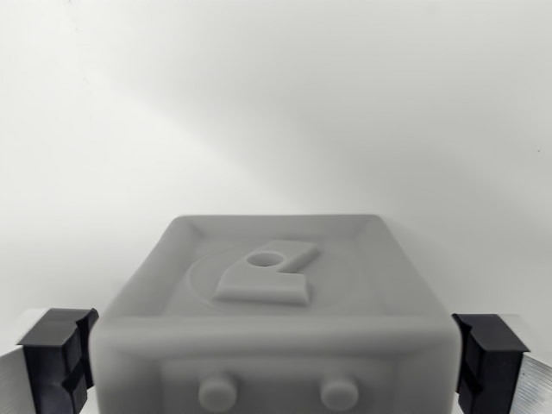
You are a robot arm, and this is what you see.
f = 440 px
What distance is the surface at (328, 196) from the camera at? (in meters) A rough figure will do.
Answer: 0.12m
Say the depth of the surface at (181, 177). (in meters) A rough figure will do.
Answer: 0.11m
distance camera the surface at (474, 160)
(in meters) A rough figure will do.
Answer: 0.11m
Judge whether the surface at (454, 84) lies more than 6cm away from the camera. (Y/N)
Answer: Y
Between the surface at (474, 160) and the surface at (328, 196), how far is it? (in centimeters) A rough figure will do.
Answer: 4cm
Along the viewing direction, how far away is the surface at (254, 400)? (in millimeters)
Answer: 71mm
